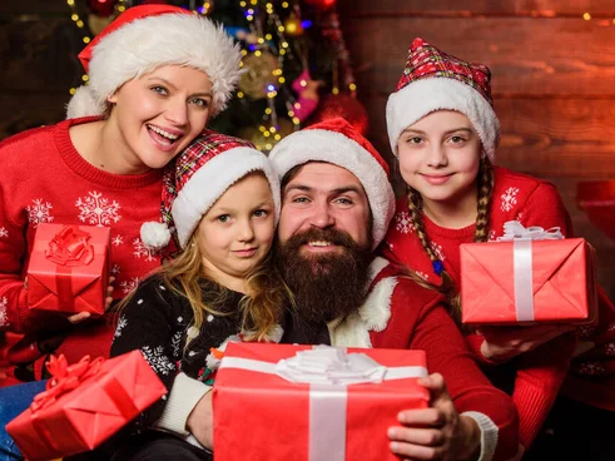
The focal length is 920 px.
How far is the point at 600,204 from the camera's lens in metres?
4.11

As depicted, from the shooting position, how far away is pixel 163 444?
2051 mm

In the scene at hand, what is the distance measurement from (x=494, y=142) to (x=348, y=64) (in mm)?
1433

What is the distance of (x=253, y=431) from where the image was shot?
1718mm

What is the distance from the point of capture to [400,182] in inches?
161

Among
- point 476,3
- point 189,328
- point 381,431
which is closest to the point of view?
point 381,431

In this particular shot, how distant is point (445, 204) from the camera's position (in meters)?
2.69

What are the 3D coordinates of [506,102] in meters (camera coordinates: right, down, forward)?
(0.90, -0.58, 4.20)

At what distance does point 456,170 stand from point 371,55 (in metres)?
1.75

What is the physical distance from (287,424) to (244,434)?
3.3 inches

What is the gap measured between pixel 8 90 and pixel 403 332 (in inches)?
106

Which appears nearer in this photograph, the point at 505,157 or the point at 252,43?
the point at 252,43

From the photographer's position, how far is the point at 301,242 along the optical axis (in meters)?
2.43

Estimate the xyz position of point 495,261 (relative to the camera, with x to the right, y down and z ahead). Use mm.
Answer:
(416, 68, 2058)

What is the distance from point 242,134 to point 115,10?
698 mm

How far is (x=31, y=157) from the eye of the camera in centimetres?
264

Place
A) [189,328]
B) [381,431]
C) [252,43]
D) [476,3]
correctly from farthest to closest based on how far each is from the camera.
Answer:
[476,3], [252,43], [189,328], [381,431]

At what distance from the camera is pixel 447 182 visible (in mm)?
2602

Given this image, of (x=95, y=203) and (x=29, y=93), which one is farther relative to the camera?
(x=29, y=93)

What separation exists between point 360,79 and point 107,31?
5.57 ft

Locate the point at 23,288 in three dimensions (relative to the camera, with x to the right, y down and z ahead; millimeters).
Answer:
(-774, 159, 2501)

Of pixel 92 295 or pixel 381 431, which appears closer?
pixel 381 431

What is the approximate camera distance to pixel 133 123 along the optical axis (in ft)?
8.40
